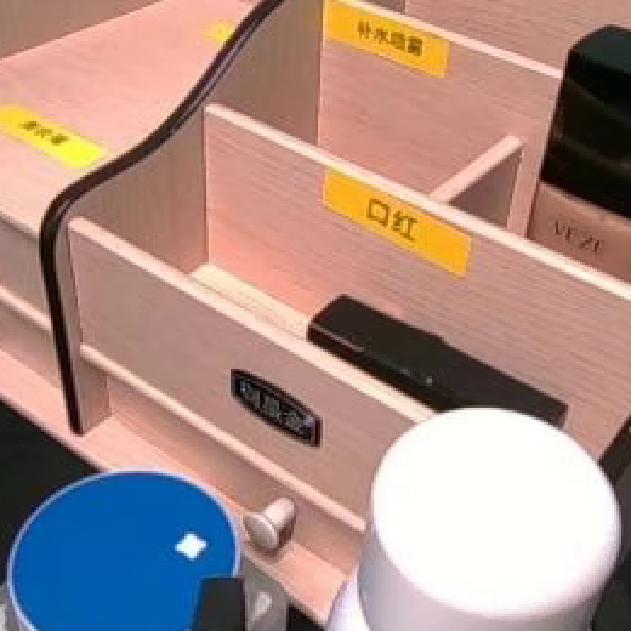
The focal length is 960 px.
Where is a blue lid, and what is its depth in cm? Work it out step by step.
Position in the image: (115, 554)
Endpoints: (10, 563), (239, 563)
Span in pixels = 239 − 10 = 229 px
Real span ≈ 5.3 cm
Depth = focal length × real span / span in pixels = 960 × 5.3 / 229 = 22.2 cm
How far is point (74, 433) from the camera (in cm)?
31.7
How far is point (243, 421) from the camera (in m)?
0.263
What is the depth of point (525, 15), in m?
0.340
